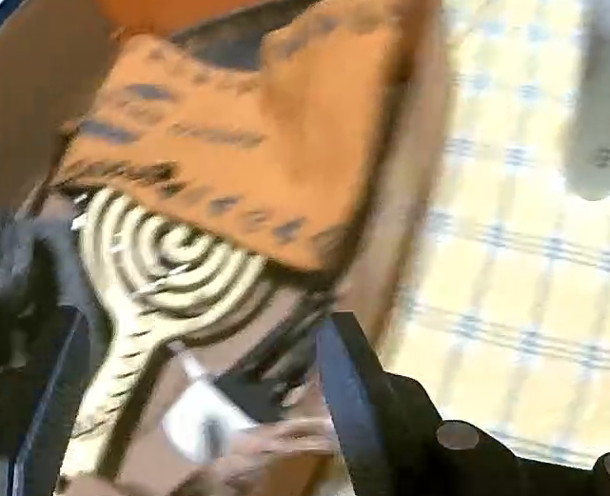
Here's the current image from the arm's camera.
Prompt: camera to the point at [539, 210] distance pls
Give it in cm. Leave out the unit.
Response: 27.0

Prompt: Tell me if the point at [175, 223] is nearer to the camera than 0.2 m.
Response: No

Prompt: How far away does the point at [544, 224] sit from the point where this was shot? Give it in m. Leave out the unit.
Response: 0.267

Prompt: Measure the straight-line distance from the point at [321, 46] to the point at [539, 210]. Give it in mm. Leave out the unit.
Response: 131

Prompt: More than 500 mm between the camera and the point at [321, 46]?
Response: No

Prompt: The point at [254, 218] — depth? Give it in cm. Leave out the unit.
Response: 25.0

